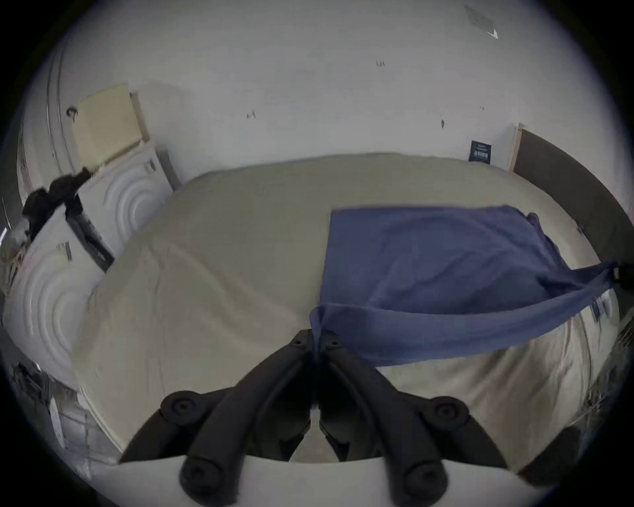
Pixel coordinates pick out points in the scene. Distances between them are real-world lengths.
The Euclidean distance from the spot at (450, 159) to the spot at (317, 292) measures 1017 mm.
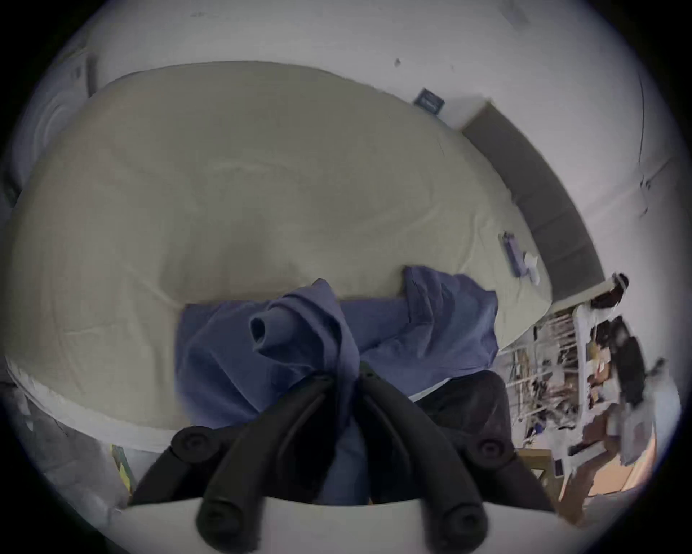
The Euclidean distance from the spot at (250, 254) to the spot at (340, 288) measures 110 mm.
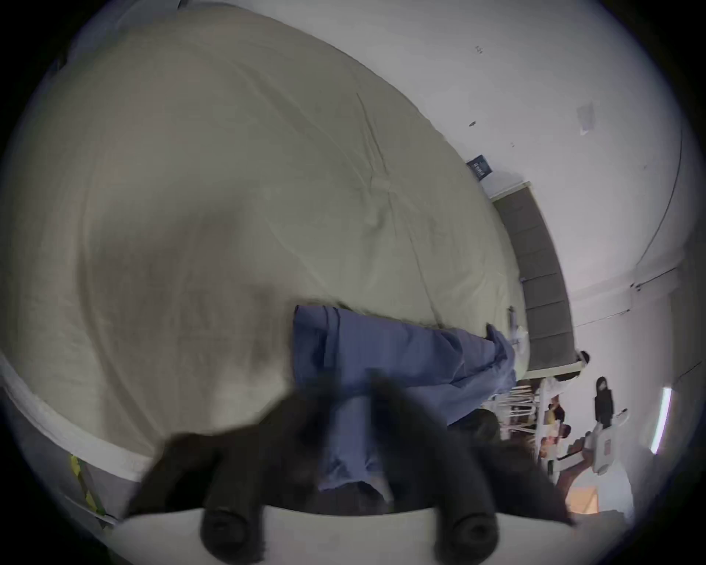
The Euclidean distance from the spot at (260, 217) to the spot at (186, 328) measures 100 mm.
